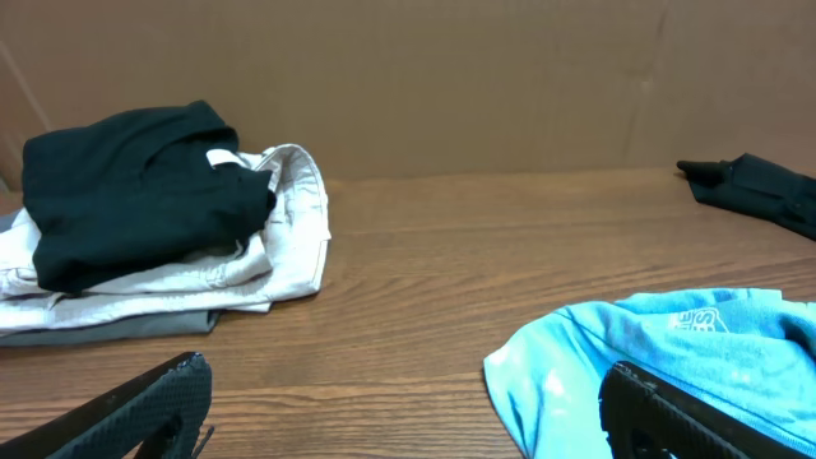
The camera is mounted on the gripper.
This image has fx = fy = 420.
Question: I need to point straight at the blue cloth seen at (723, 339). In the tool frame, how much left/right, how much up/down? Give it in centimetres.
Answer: right: 18.0 cm / down: 8.7 cm

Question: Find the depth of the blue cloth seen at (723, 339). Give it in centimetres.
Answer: 23.4 cm

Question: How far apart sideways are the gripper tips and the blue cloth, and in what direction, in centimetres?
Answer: right: 18.0 cm

